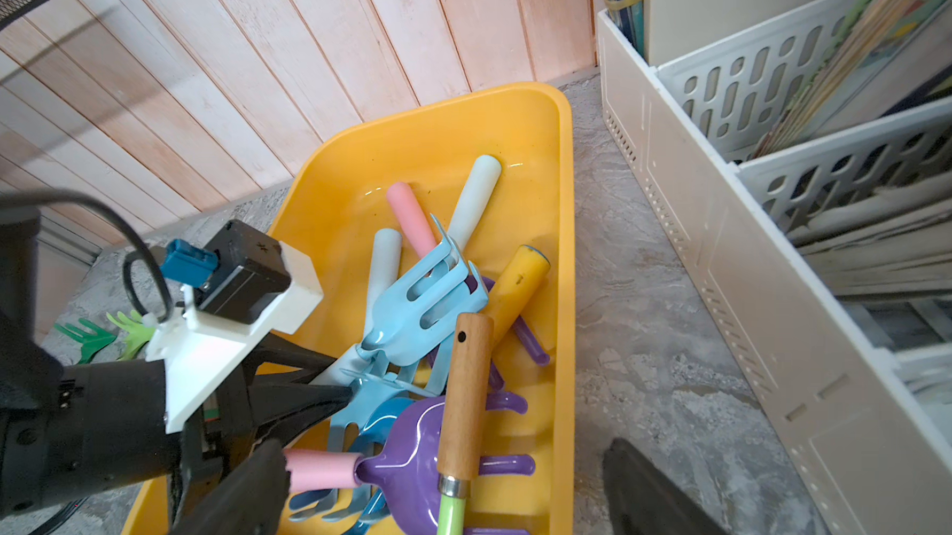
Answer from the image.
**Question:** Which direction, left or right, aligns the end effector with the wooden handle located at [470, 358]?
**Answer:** Right.

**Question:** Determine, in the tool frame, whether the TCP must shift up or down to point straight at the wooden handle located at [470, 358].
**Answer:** Down.

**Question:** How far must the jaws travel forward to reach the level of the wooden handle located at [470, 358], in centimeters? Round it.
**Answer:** Approximately 9 centimeters.

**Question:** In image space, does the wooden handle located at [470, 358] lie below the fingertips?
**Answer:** No.

